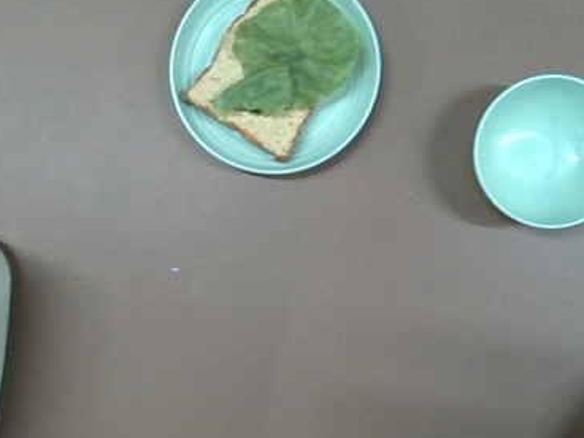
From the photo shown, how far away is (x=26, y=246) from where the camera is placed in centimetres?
61.1

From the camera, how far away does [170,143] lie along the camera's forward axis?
0.613m

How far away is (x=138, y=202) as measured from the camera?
61.1 centimetres

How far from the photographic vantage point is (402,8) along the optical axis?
61.5 cm

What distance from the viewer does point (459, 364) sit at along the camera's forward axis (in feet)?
1.969

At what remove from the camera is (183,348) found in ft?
1.982

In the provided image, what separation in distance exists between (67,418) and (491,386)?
425mm

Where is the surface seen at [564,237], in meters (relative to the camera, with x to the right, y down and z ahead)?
(0.262, 0.018, 0.604)

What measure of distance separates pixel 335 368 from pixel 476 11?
1.220 ft

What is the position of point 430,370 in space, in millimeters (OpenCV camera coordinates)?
(136, 149, 600)

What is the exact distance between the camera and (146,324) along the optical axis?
0.606 metres

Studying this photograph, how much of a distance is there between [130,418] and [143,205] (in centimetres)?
21.5

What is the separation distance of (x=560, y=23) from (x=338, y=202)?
0.272 meters

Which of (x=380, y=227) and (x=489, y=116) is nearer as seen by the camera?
(x=489, y=116)

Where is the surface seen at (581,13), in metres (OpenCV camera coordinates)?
(0.276, -0.195, 0.612)

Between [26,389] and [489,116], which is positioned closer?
[489,116]

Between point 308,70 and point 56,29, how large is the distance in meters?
0.260

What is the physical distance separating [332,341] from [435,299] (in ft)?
0.357

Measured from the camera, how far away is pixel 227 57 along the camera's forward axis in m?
0.589

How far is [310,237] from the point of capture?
1.992 feet

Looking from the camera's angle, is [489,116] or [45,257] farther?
[45,257]
